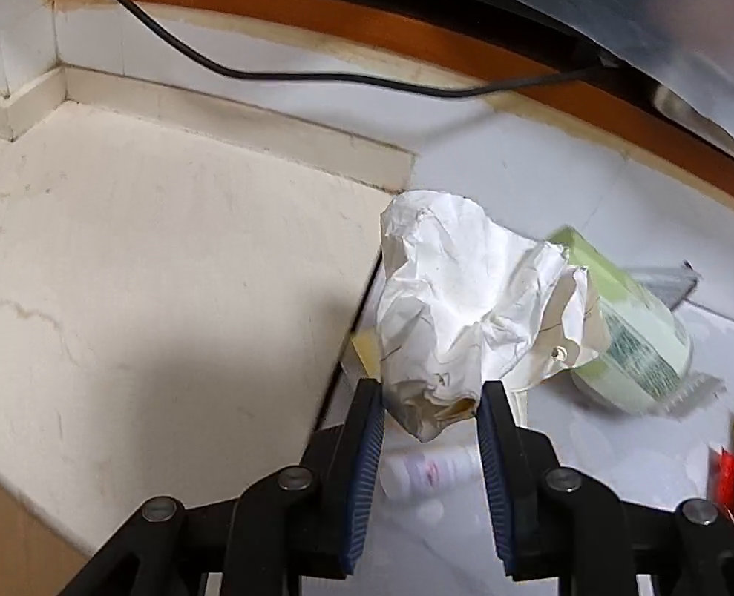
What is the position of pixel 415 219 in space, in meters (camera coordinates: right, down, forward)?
(0.015, -0.024, 0.139)

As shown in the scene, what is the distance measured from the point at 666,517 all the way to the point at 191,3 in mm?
381

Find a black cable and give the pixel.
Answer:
(296, 75)

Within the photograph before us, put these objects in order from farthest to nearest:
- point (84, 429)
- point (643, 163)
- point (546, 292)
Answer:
point (643, 163), point (84, 429), point (546, 292)

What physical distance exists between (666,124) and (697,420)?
0.215 m

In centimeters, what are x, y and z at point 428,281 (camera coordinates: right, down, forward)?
(1.7, -0.5, 12.9)

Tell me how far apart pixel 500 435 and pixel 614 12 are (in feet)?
0.727

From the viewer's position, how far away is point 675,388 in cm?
19.9

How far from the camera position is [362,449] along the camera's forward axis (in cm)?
9.6

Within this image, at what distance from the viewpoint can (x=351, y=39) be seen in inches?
10.58

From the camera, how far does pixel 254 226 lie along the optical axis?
0.299 metres

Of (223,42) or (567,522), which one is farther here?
(223,42)

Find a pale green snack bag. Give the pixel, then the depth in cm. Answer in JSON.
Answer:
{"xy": [631, 338], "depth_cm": 19.5}

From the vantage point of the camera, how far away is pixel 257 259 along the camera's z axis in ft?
0.925

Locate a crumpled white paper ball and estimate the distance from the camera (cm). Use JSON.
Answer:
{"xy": [467, 308], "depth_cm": 13.0}

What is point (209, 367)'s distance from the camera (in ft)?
0.769

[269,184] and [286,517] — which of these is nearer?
[286,517]

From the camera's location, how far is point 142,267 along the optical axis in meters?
0.262

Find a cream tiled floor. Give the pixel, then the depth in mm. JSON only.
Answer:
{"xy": [96, 279], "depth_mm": 250}

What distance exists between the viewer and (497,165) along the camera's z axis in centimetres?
31.2

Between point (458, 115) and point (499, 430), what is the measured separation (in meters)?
0.252
